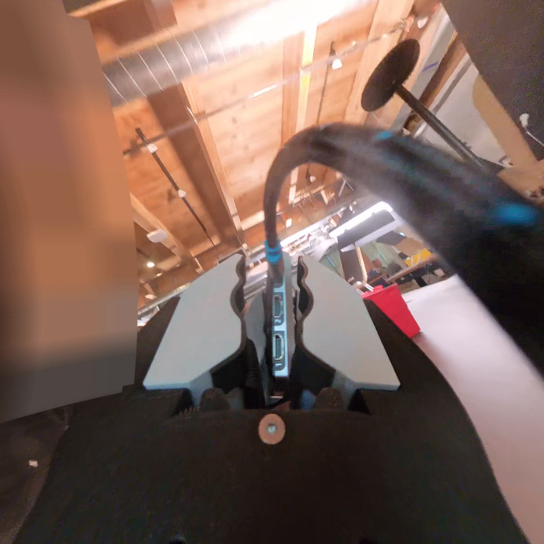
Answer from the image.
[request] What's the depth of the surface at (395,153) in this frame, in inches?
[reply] Roughly 1.5 inches
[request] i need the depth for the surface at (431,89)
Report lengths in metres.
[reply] Roughly 4.171 metres
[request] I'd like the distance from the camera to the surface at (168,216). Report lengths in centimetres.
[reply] Roughly 387.0 centimetres
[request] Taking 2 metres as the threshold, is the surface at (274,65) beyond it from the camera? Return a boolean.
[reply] True
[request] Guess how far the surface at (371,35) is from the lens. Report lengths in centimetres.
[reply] Roughly 284.0 centimetres
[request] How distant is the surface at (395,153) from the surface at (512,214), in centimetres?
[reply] Roughly 1.9 centimetres
